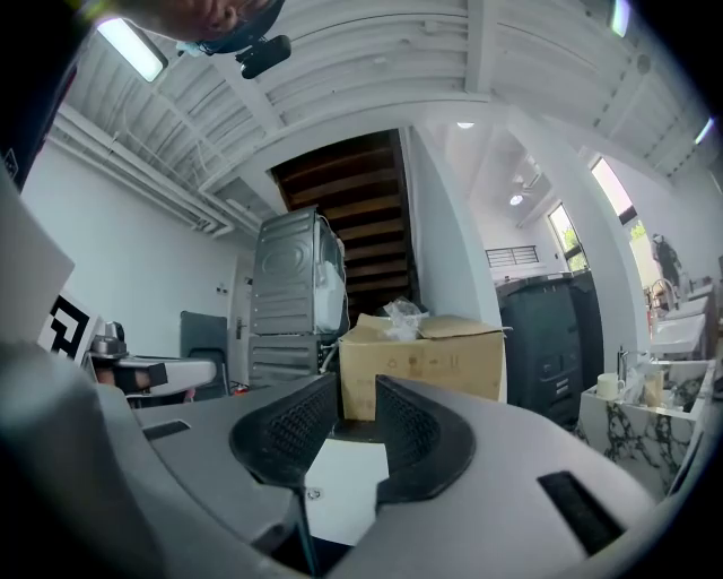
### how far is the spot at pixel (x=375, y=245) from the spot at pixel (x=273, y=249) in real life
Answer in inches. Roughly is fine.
49 inches

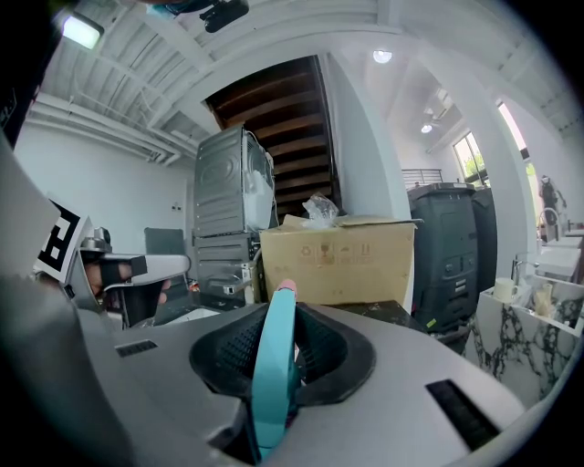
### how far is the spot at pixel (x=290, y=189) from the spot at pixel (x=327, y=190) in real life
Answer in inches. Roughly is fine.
23 inches

